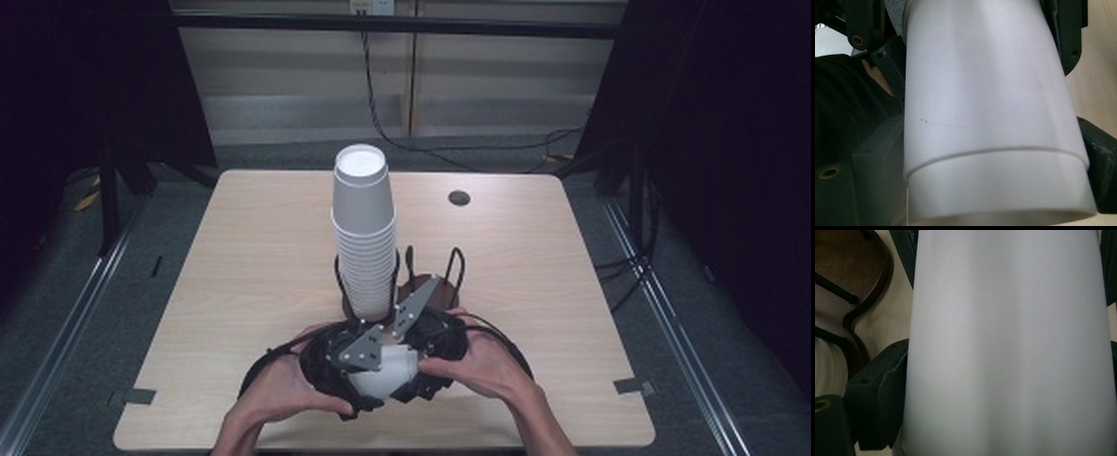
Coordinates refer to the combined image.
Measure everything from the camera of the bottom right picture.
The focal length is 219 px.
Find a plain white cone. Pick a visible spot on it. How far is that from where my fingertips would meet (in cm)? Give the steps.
Where the fingertips would meet: pixel (1001, 350), depth ≈ 11.4 cm
Plain white cone: pixel (1010, 339), depth ≈ 5.4 cm
Forward = object depth - fingertip depth = 5.4 - 11.4 = -6.0 cm
Right of the fingertips ≈ -0.3 cm
Down from the fingertips ≈ -0.6 cm
Distance = √(forward² + right² + down²) = √((-6.0)² + (-0.3)² + (-0.6)²) = 6.0 cm
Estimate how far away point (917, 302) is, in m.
0.066
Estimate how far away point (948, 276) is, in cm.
5.9
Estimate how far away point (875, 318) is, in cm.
18.9
